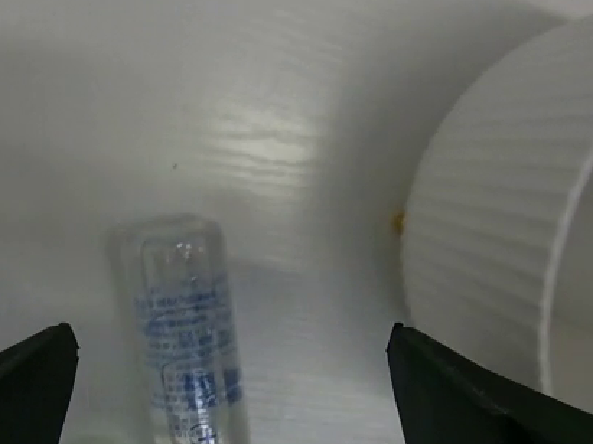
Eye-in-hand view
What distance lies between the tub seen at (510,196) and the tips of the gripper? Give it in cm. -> 7.7
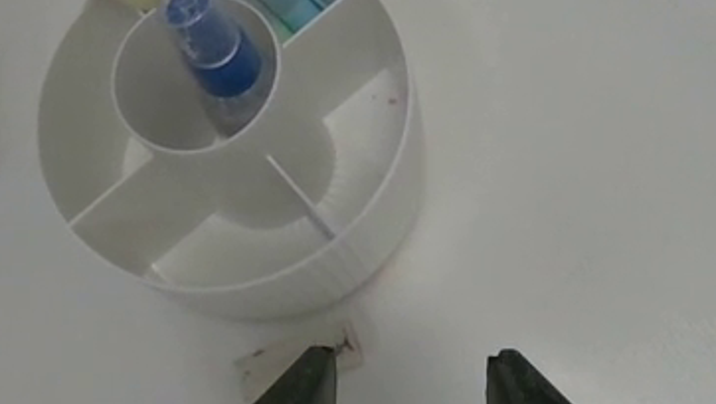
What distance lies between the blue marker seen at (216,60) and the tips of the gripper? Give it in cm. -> 14.4
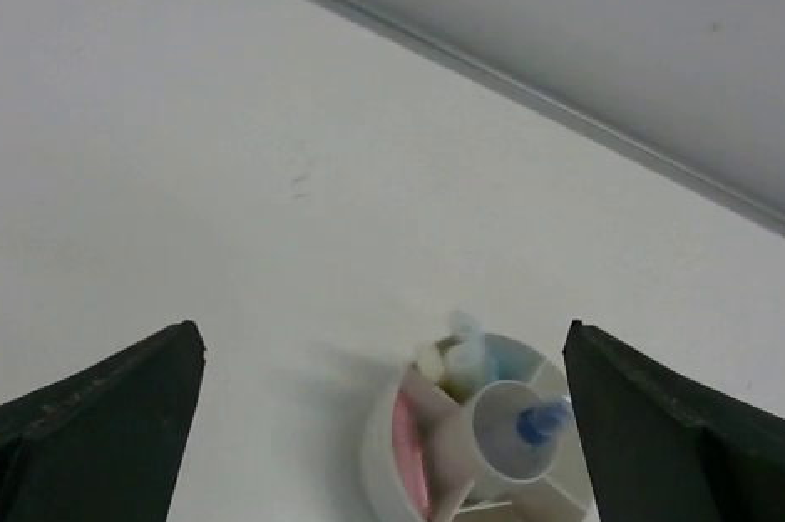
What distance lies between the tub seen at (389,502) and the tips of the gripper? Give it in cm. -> 28.3
